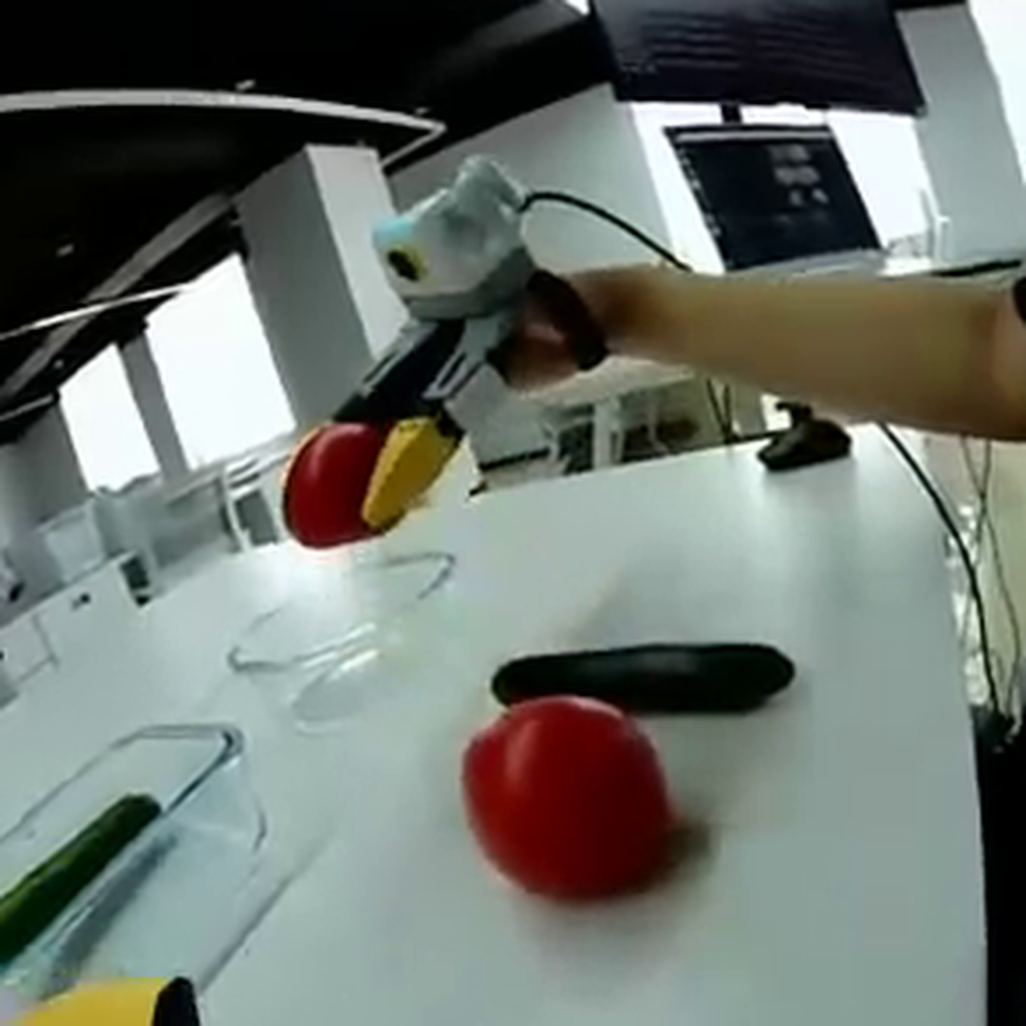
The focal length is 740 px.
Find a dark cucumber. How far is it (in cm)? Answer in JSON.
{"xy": [47, 891], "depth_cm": 27.4}
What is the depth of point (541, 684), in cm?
37.7
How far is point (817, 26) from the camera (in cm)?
76.0
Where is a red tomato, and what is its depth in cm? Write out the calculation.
Position in the image: (569, 807)
Opposite edges: (542, 702), (592, 899)
Span in the image = √((592 - 542)² + (899 - 702)²) = 203 px
Physical span ≈ 7.0 cm
Distance = focal length × physical span / span in the image = 740 × 7.0 / 203 = 25.5 cm
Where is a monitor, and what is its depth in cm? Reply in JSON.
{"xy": [779, 194], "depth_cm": 87.4}
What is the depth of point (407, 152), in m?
4.40
